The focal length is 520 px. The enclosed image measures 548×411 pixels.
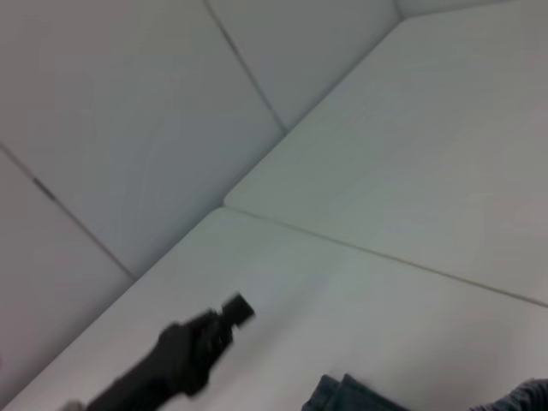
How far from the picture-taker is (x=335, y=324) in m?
0.564

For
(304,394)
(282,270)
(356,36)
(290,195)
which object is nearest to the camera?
(304,394)

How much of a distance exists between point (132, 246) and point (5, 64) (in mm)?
331

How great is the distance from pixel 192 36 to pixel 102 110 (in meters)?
0.187

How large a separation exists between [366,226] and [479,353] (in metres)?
0.239

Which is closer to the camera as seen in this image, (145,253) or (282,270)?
(282,270)

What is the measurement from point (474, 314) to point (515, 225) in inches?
4.53

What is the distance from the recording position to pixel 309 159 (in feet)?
2.850

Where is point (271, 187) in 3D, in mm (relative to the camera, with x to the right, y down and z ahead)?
(-14, -33, 865)

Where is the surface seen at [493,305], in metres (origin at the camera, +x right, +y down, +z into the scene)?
(0.198, 0.091, 0.483)

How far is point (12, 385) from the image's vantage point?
806 mm

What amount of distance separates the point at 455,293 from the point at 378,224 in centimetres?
15.8

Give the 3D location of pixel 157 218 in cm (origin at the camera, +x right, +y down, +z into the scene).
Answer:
(-20.8, 2.1, 88.3)

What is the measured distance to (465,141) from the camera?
0.689 m

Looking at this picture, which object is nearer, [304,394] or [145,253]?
[304,394]

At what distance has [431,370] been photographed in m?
0.465

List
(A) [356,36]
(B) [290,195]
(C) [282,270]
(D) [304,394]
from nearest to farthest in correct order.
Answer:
(D) [304,394], (C) [282,270], (B) [290,195], (A) [356,36]

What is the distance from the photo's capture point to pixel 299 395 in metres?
0.518

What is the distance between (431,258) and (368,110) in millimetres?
396

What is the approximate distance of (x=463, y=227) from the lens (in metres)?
0.575

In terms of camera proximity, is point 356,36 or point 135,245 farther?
point 356,36

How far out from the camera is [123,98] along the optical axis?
797 mm

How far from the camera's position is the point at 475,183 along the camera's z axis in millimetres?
618
